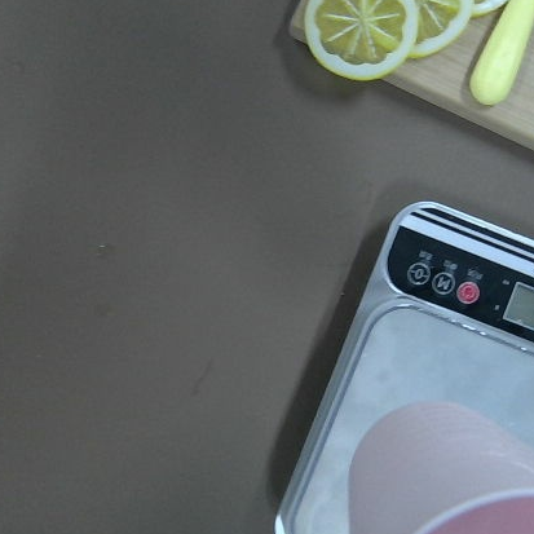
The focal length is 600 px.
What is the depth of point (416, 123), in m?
0.340
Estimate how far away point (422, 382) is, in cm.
31.0
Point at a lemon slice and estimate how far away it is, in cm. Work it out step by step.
Location: (361, 12)
Edge pixels: (304, 21), (416, 21)
Size in the image = 416 - 304 = 112 px
Actual size: about 5.8 cm
Distance = focal length * actual size / size in the image = 600 * 5.8 / 112 = 31.1 cm
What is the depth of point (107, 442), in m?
0.337
